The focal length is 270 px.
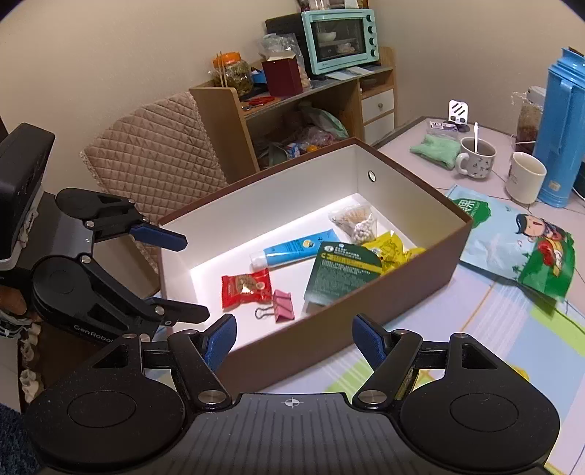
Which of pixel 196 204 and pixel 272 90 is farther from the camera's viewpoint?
pixel 272 90

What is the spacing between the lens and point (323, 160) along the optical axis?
16.40 inches

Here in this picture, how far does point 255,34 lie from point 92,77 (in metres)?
0.741

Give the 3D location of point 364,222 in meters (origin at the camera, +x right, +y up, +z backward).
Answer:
(0.108, 0.045, -0.390)

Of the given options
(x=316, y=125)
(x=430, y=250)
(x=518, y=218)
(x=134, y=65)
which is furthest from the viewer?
(x=316, y=125)

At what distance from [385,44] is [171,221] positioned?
4.414 ft

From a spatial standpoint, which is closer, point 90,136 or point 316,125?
point 90,136

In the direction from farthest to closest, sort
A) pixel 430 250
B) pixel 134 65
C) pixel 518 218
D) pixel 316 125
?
pixel 316 125, pixel 134 65, pixel 518 218, pixel 430 250

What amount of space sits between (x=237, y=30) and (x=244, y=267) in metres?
1.128

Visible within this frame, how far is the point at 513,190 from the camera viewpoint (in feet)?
1.328

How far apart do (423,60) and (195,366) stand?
1.434 m

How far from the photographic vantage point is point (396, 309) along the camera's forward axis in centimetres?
30.2

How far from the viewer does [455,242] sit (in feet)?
0.861

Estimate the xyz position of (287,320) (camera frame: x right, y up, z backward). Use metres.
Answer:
(-0.005, -0.088, -0.352)

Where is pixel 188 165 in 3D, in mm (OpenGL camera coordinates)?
(-367, 313, -894)

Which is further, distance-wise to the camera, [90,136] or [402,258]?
[90,136]

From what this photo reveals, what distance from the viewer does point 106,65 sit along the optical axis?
674mm

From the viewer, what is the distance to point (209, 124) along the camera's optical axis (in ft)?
3.069

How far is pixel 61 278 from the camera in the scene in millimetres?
123

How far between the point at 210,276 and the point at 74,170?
0.909 meters

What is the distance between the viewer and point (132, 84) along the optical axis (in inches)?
30.92

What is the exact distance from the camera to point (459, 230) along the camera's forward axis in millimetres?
249

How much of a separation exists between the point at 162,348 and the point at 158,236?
0.170 meters
